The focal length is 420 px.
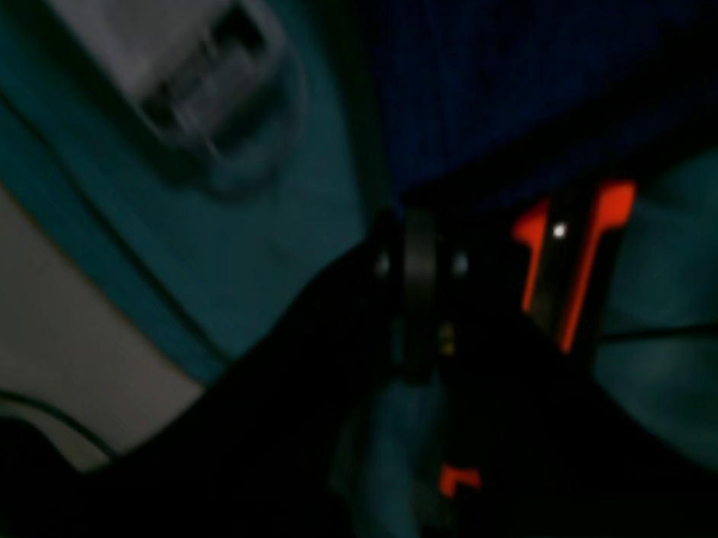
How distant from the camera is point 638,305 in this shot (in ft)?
0.40

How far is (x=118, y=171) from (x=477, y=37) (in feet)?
0.42

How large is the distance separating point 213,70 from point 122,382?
6.23 inches

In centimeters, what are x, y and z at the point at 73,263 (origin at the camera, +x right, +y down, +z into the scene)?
(-11.6, -0.2, 18.7)

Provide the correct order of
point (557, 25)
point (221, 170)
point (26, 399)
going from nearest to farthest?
point (557, 25), point (221, 170), point (26, 399)

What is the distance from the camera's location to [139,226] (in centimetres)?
16.7

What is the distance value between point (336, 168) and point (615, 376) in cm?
11.8

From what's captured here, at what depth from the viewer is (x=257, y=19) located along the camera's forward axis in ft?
0.38

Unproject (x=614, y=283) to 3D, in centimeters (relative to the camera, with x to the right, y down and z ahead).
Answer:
(8.0, 0.5, 12.1)

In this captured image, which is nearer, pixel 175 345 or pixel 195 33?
pixel 195 33

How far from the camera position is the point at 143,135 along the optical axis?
0.488 feet

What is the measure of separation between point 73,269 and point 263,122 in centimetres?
11.3

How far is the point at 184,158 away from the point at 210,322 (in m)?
0.07

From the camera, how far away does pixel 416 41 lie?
10.9 centimetres

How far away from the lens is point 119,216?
16.7cm

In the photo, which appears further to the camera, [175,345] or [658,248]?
[175,345]

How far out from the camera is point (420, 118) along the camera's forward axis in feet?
0.37

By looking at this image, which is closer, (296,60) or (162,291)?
(296,60)

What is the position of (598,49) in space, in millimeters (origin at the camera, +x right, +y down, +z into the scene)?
(58, -53, 94)

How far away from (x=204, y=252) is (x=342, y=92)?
0.08m

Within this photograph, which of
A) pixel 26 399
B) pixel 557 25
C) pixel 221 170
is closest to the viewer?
pixel 557 25

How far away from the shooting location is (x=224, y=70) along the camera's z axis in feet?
0.40

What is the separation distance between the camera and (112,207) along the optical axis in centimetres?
16.7
